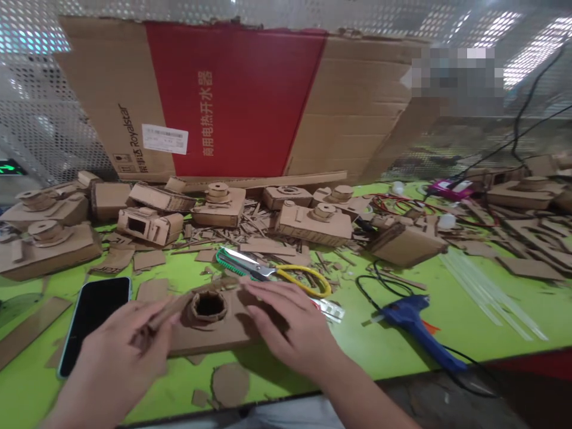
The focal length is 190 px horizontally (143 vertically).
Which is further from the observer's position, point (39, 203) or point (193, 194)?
point (193, 194)

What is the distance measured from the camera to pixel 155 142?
15.20 inches

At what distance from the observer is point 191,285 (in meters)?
0.32

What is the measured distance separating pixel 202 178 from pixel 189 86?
254mm

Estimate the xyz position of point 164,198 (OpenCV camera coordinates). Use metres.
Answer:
(-0.252, -0.045, 0.357)

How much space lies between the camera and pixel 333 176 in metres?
0.61

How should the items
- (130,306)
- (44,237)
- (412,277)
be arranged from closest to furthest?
(130,306) → (44,237) → (412,277)

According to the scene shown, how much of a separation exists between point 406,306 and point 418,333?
0.05 metres

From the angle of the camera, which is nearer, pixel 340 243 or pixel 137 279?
pixel 137 279

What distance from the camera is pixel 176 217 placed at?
13.85 inches

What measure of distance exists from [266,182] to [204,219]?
0.747ft

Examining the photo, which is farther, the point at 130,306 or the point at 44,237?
the point at 44,237

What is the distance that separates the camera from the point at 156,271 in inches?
12.67

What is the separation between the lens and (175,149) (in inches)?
16.30

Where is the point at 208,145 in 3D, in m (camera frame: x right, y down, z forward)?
(-0.180, -0.220, 0.432)

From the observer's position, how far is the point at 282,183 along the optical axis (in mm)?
561

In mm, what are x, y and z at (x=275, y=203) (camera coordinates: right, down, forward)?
(-28, -37, 517)

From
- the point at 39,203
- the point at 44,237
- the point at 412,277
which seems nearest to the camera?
the point at 44,237

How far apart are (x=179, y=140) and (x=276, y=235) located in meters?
0.38

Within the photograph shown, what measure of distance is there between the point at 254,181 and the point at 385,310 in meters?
0.45

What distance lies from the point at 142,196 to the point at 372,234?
0.58 meters

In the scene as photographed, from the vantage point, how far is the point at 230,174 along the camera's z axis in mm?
516

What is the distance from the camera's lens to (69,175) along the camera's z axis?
0.39 m
